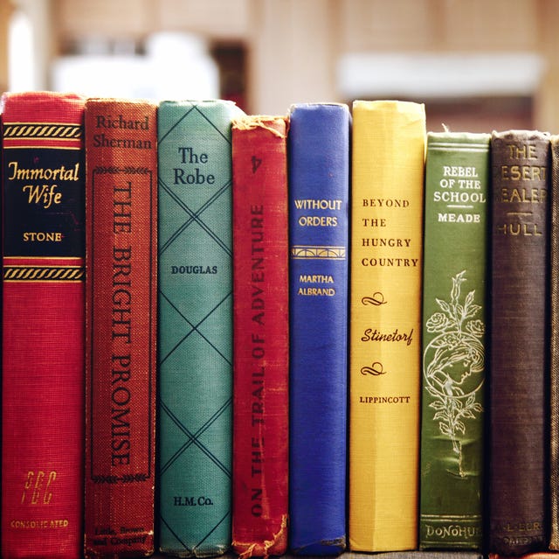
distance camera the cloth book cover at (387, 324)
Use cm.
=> I'd say 42.3 centimeters.
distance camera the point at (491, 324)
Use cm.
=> I'd say 41.9 centimeters.
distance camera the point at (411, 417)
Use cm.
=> I'd say 42.4 centimeters.
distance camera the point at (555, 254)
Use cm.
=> I'd say 41.7 centimeters.
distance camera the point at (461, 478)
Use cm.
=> I'd say 42.1 centimeters.
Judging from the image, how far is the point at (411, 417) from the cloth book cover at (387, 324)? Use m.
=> approx 0.044 meters
